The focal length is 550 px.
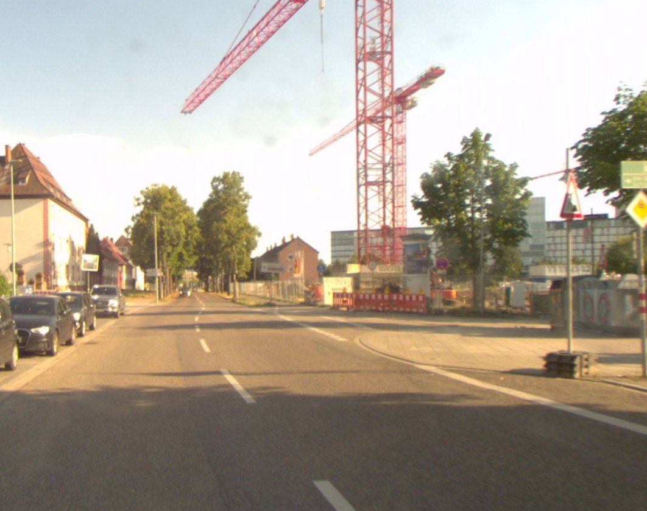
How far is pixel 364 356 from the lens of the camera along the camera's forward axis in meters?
12.7

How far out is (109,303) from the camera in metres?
26.5

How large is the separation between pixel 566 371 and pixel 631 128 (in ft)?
48.8

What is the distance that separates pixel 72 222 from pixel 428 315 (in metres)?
51.8

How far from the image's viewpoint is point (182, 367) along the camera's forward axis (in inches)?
430

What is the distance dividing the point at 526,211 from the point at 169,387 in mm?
26539

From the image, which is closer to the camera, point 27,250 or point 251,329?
point 251,329

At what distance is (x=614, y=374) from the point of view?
11.0 m

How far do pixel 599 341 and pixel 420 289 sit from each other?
53.2ft

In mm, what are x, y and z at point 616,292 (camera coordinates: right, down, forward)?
(6927, 1025, 17020)

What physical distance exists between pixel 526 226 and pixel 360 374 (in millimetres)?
24706

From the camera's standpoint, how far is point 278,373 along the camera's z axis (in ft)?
33.8

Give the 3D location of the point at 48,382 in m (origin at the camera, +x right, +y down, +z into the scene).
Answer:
(-4.82, 2.25, 8.85)

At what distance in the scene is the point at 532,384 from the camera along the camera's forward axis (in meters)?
9.89

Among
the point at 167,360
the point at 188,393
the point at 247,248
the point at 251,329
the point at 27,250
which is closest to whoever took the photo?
the point at 188,393

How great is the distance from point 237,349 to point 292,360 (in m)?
2.39

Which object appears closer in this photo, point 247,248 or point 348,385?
point 348,385

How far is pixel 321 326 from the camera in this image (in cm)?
2087

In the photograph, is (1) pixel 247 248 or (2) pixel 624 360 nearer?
(2) pixel 624 360

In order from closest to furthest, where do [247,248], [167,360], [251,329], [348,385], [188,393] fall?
[188,393]
[348,385]
[167,360]
[251,329]
[247,248]

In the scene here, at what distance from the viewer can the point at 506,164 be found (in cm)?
3362

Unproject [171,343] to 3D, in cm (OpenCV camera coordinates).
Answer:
(-431, 250, 1532)

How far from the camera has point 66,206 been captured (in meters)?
62.8
